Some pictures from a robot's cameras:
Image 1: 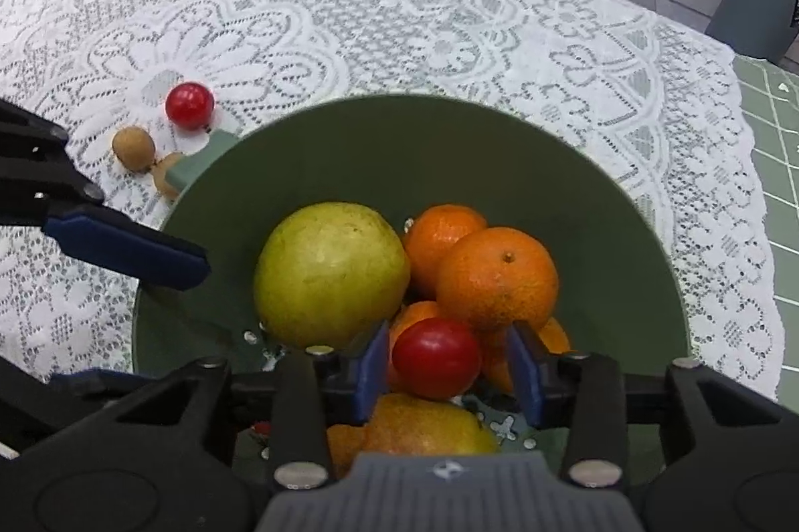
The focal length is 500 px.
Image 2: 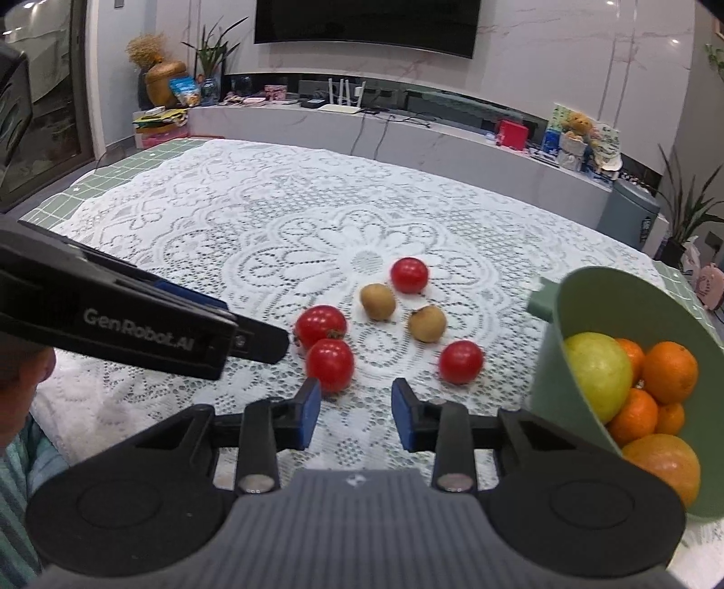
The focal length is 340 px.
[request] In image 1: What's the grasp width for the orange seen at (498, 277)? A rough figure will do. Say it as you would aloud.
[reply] Forty-seven millimetres.
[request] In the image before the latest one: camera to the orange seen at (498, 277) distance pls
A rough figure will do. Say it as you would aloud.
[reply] One hundred seventy-nine millimetres.
